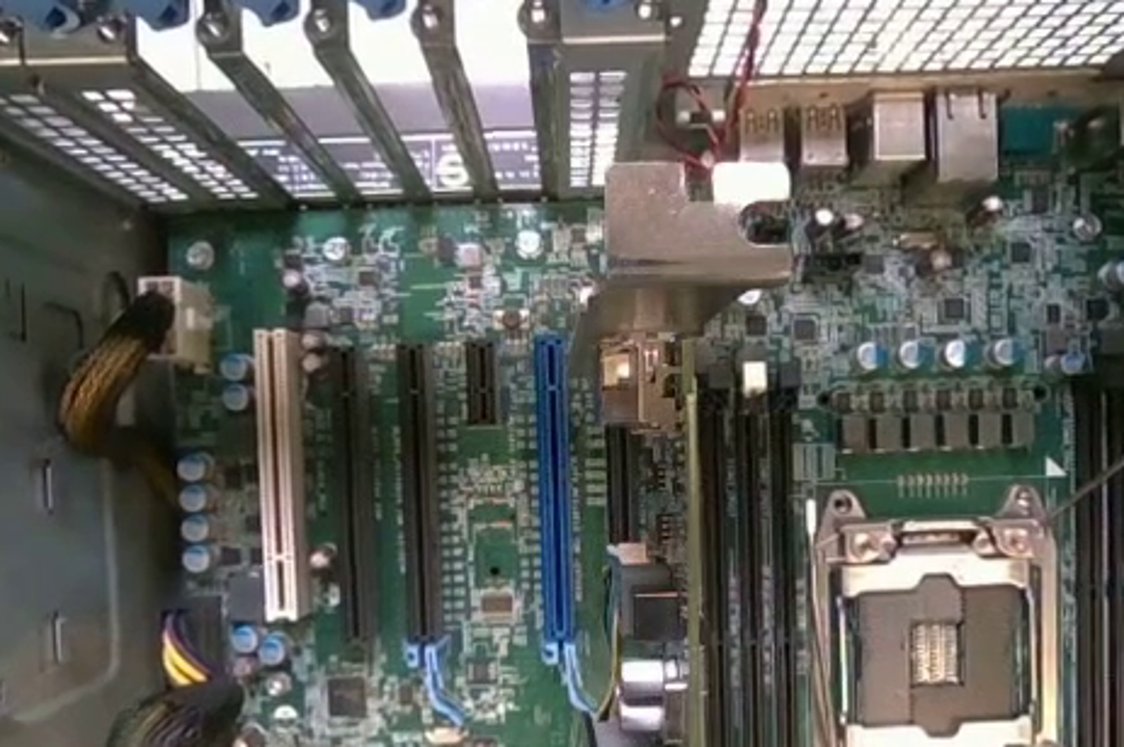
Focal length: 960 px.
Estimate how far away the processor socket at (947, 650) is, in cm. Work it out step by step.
Physical span ~ 7.5 cm
Edge pixels: (816, 654), (1059, 647)
Span in pixels = sqrt((1059 - 816)**2 + (654 - 647)**2) = 243 px
Distance from the camera = focal length * physical span / span in pixels = 960 * 7.5 / 243 = 29.6 cm
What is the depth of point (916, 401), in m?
0.29
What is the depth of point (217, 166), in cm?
24.6
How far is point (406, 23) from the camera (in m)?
0.18
